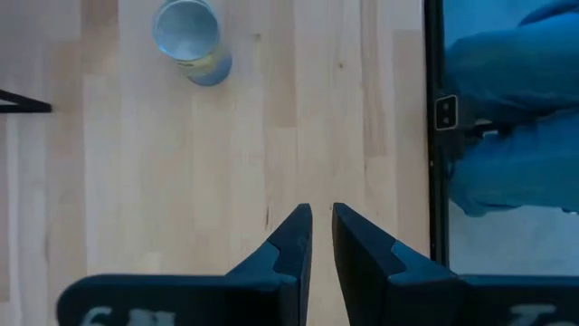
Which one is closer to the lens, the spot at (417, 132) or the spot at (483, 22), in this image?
the spot at (417, 132)
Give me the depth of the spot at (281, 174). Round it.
16 inches
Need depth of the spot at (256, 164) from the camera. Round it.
16 inches
